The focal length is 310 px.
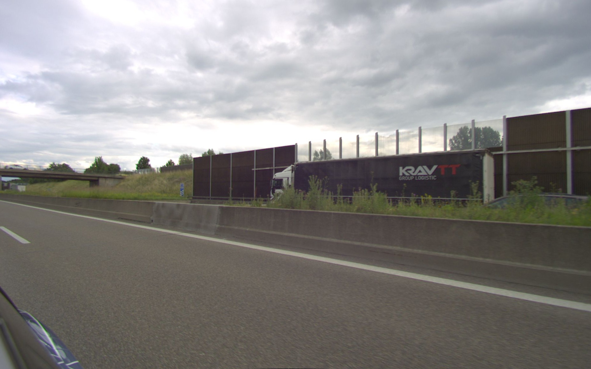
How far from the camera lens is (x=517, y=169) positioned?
50.8 feet

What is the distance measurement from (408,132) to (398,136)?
94 centimetres

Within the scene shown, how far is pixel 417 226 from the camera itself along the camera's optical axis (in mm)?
5856

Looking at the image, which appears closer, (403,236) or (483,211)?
(403,236)

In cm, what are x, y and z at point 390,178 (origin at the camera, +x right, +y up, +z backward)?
(645, 32, -1981)

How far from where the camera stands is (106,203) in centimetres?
1689

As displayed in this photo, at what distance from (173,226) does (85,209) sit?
11.1 meters

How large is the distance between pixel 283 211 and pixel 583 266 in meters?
5.78

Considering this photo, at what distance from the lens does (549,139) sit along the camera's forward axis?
20.5m

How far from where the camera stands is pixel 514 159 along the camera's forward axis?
15.6m

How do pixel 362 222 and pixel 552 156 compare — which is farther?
pixel 552 156

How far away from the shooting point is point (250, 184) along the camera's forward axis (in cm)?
4037

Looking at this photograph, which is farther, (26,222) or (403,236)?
(26,222)

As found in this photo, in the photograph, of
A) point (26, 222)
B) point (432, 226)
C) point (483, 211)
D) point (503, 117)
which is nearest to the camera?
point (432, 226)

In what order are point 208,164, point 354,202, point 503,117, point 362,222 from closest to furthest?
point 362,222 → point 354,202 → point 503,117 → point 208,164

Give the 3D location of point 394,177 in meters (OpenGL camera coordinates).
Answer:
(6.63, 0.38, -19.65)

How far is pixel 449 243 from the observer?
5424 millimetres

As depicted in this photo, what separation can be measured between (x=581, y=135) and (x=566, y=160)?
167 cm

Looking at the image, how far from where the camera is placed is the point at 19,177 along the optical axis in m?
75.7

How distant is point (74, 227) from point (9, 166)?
261ft

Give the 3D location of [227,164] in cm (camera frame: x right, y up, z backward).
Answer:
(-898, 269, -4374)

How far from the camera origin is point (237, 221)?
9263mm

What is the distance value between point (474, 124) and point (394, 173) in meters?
9.35
